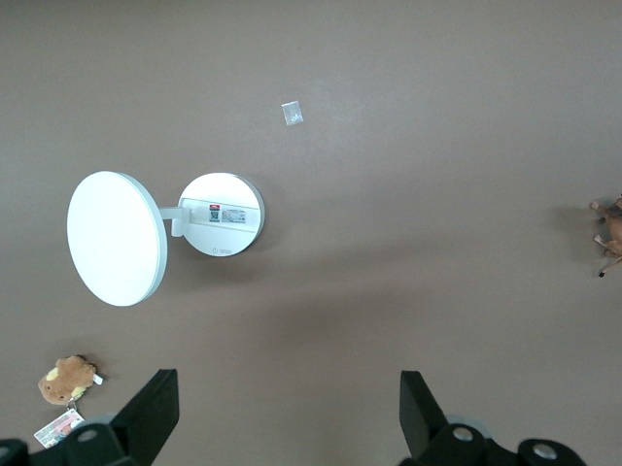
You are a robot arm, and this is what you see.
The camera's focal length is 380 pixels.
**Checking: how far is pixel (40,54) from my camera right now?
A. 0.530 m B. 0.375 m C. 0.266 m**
A. 0.530 m

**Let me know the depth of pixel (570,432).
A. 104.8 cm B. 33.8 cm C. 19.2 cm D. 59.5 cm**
D. 59.5 cm

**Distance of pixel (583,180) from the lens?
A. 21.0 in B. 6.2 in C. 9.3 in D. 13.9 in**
A. 21.0 in

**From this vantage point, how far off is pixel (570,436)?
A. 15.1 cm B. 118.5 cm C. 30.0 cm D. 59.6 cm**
D. 59.6 cm

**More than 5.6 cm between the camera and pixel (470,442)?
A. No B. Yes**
B. Yes

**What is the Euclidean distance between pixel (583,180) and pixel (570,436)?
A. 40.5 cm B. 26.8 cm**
A. 40.5 cm

